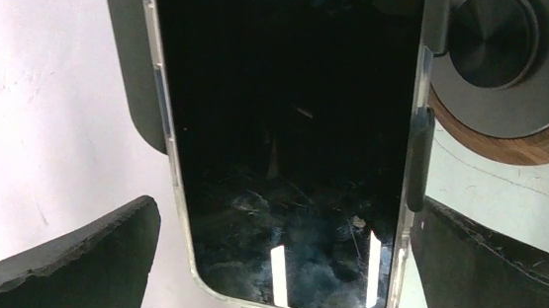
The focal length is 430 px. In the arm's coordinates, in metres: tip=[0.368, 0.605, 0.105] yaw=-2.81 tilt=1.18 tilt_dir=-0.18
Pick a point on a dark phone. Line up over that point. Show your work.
Dark phone: at (290, 34)
Spot straight below the gripper: (281, 206)
Gap right in the image ≈ 0.019 m
Gap up in the image ≈ 0.060 m
Image right, in the arm's axes = (cos(yaw), sin(yaw)) = (cos(-2.81), sin(-2.81)) = (-0.946, -0.326)
Image up, in the arm's axes = (-sin(yaw), cos(yaw)) = (0.326, -0.946)
Move = gap right * image right + gap up * image up = 0.019 * (-0.946, -0.326) + 0.060 * (0.326, -0.946) = (0.002, -0.063) m
Target = tip + move = (0.368, 0.605) + (0.002, -0.063) = (0.370, 0.542) m
Distance to move = sqrt(0.002^2 + (-0.063)^2) = 0.063 m
Lined up before the move (within 0.02 m)? 0.063 >= 0.02, so no
